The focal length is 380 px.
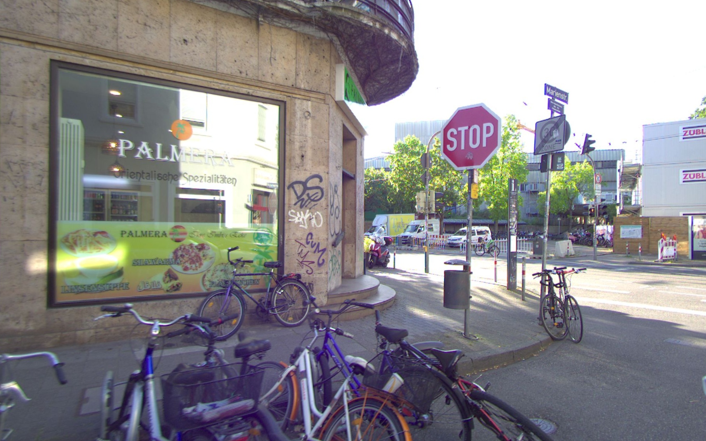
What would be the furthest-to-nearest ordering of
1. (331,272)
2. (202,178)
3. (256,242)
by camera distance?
(202,178)
(331,272)
(256,242)

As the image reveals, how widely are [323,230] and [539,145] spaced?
4.12m

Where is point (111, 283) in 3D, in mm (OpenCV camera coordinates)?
(-3013, 753, 4728)

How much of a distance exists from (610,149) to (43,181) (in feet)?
272

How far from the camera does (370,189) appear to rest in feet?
153

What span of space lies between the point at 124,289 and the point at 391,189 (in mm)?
35977

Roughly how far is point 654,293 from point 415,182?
29.7m

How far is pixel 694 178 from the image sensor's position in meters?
25.8

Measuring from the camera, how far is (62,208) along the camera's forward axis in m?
4.61

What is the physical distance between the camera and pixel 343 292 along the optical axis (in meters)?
8.26

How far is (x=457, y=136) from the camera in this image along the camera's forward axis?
5.62 m

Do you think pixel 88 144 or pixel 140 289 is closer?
pixel 140 289

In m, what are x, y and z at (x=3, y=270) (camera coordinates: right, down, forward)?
(-3.82, 0.53, 4.15)

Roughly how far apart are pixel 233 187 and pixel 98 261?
5.52 m

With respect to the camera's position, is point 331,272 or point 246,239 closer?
point 246,239

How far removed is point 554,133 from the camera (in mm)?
6531

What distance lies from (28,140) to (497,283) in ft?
33.0

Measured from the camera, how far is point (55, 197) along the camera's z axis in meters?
4.57

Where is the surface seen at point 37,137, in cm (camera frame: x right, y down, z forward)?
(-359, -91, 434)

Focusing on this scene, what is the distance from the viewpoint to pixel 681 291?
9895mm

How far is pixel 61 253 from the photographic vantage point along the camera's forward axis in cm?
450

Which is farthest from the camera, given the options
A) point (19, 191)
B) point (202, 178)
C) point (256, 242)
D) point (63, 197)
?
point (202, 178)
